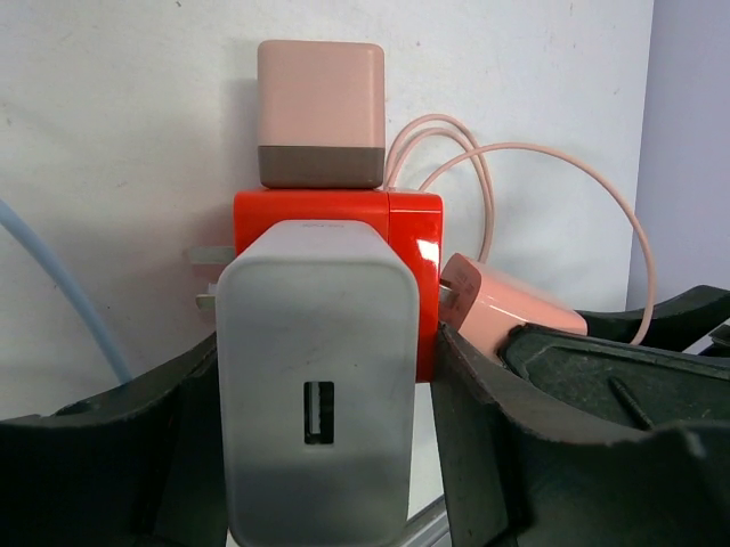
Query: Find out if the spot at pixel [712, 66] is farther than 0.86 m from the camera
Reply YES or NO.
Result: NO
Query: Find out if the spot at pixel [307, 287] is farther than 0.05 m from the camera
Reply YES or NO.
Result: YES
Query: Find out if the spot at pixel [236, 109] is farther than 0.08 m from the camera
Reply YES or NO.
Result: YES
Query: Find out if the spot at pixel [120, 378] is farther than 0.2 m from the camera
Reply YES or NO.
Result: NO
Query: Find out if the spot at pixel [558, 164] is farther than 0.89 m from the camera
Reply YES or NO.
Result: NO
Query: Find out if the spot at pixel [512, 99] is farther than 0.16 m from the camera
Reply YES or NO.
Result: YES
